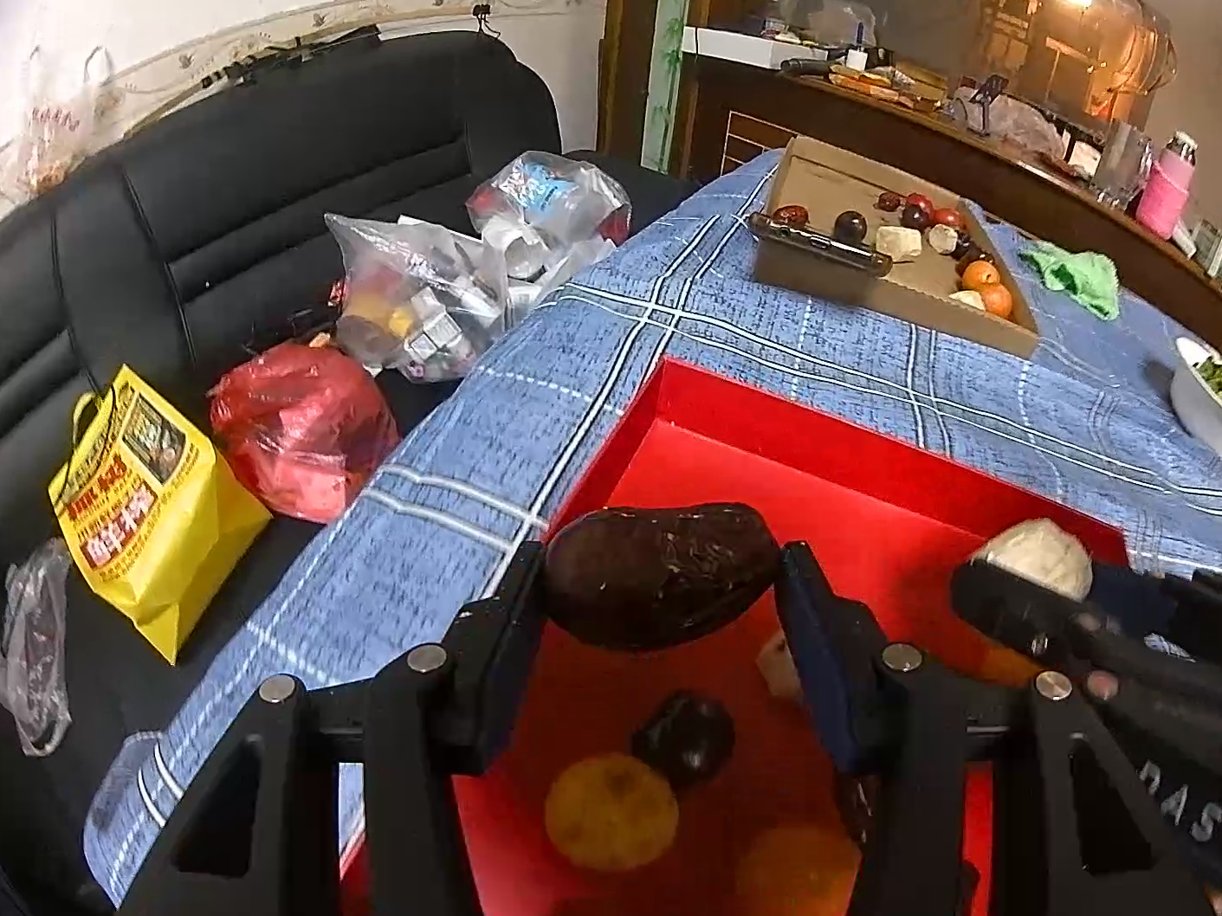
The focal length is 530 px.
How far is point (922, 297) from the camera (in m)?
0.293
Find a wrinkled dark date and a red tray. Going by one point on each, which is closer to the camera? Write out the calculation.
Wrinkled dark date: pixel (634, 579), depth ≈ 9.7 cm
Red tray: pixel (889, 517), depth ≈ 20.7 cm
Comparison: 9.7 < 20.7
Answer: wrinkled dark date
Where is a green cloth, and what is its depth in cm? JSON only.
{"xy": [1082, 274], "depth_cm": 43.6}
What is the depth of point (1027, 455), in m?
0.240
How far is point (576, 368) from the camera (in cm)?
24.7
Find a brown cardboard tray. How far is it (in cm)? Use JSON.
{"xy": [831, 180], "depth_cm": 51.8}
